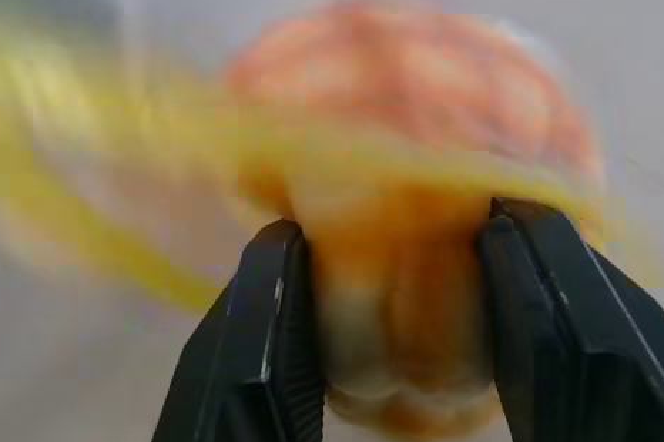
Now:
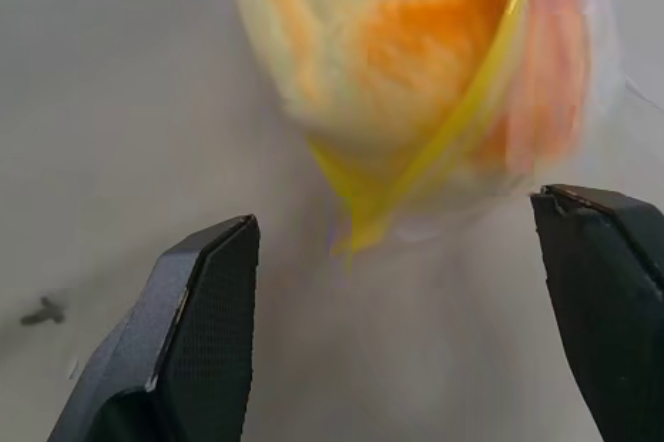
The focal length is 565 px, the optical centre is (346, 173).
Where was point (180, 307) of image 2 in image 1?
on the gripper
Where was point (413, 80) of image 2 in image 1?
moved
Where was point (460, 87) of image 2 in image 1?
moved
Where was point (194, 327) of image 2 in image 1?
on the gripper
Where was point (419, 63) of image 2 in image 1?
moved
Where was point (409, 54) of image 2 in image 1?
moved
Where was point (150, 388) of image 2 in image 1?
on the gripper
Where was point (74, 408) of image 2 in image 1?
on the gripper
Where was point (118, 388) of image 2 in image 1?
on the gripper
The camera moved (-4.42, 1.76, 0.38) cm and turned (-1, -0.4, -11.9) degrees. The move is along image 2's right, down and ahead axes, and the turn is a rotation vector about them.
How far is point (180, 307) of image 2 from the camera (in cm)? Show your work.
Same point in image 1: it moves with the camera, so can't triangulate
Depth ~ 6.9 cm
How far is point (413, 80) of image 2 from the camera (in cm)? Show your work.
Same point in image 1: it moved, so can't triangulate
Depth ~ 8.1 cm
